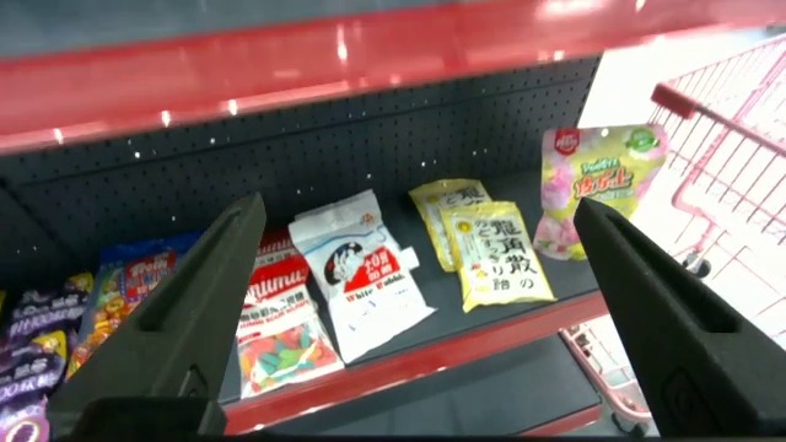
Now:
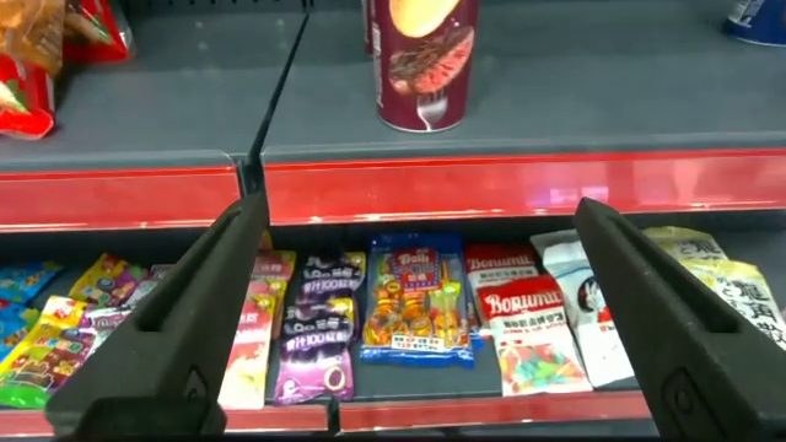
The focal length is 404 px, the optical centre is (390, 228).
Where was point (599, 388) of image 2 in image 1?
[352, 363]
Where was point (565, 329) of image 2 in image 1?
[309, 308]
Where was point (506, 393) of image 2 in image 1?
[245, 395]
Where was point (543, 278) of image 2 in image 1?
[290, 258]
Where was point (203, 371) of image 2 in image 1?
on the gripper
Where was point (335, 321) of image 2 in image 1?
[43, 362]
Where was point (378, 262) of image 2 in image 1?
[105, 280]
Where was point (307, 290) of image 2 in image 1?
[13, 333]
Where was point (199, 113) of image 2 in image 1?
out of view
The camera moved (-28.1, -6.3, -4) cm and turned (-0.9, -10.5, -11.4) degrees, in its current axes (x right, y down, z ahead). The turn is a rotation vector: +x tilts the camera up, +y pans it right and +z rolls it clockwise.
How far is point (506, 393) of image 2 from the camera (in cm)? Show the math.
In image 1: (245, 395)
Lens distortion: small
With the camera's turn undone = (245, 395) rotated by (0.9, 10.5, 11.4) degrees = (297, 356)
Shift in x = 297 − 506 = -209 px
Pixels from centre = 297 − 390 = -93 px
Depth = (focal length × move right − pixels from centre × move ahead) ÷ shift = (404 × (-28.1) − (-93) × (-4)) ÷ (-209) = (-11352.4 − 372) ÷ (-209) = -11724.4 ÷ (-209) = 56.1 cm
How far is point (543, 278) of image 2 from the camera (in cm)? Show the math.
In image 1: (290, 258)
Lens distortion: small
With the camera's turn undone = (290, 258) rotated by (0.9, 10.5, 11.4) degrees = (362, 238)
Shift in x = 362 − 543 = -181 px
Pixels from centre = 362 − 390 = -28 px
Depth = (focal length × move right − pixels from centre × move ahead) ÷ shift = (404 × (-28.1) − (-28) × (-4)) ÷ (-181) = (-11352.4 − 112) ÷ (-181) = -11464.4 ÷ (-181) = 63.3 cm
